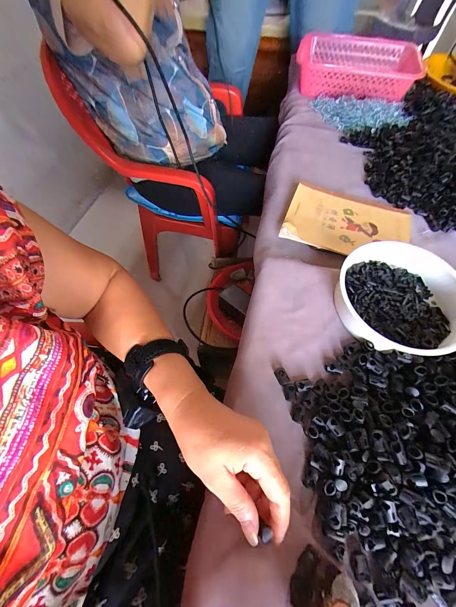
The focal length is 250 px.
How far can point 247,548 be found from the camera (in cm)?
23.9

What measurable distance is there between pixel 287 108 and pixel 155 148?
33.7cm

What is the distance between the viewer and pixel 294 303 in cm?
35.9

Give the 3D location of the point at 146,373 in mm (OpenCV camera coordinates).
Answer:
(-87, 75, 269)

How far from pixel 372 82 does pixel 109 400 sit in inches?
33.44

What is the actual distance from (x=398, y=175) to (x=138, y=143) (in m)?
0.556

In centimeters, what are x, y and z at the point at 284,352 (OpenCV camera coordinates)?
(7.3, 6.3, 32.5)

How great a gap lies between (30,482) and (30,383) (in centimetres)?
6.6

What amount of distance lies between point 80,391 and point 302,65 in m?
0.814

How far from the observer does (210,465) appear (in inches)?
8.41

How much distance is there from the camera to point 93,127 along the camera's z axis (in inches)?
22.26

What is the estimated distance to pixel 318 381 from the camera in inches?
12.03

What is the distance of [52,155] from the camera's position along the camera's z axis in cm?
103.3

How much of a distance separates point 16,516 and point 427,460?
34.6 centimetres

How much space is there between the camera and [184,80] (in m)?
0.550

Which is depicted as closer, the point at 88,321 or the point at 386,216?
the point at 88,321

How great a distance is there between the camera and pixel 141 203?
72.0 centimetres

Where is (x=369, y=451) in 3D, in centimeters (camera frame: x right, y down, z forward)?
(14.3, 15.0, 25.7)

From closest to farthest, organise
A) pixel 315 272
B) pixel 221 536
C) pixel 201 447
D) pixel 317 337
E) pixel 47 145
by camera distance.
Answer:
pixel 201 447
pixel 221 536
pixel 317 337
pixel 315 272
pixel 47 145

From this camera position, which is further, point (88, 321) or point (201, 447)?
point (88, 321)

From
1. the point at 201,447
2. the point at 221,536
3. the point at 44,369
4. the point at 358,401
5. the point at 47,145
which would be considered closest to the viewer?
the point at 44,369

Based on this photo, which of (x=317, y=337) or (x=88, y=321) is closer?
(x=88, y=321)

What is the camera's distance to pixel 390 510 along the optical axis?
235mm
